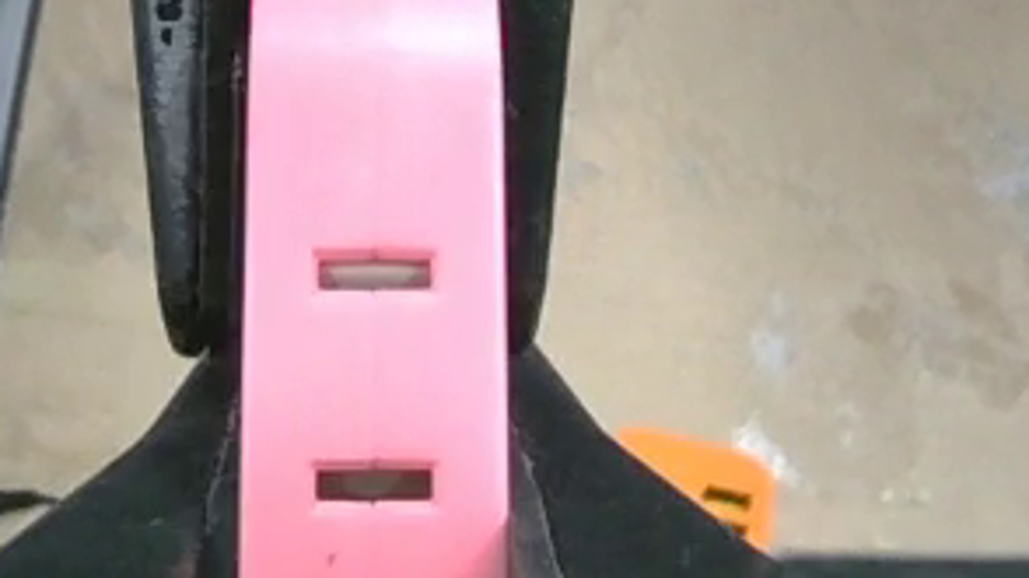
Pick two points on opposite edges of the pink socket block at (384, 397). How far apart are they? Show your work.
Real size ≈ 1.7 cm
Endpoints: (243, 397), (505, 397)
Size in pixels = 505 - 243 = 262 px
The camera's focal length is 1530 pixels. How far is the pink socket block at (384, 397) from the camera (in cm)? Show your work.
Distance from the camera = focal length × real size / size in pixels = 1530 × 1.7 / 262 = 9.9 cm
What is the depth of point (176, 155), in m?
0.116
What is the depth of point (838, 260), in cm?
52.0
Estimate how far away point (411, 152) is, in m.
0.103
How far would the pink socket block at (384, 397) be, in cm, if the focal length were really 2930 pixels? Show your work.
Distance from the camera = focal length × real size / size in pixels = 2930 × 1.7 / 262 = 19.0 cm
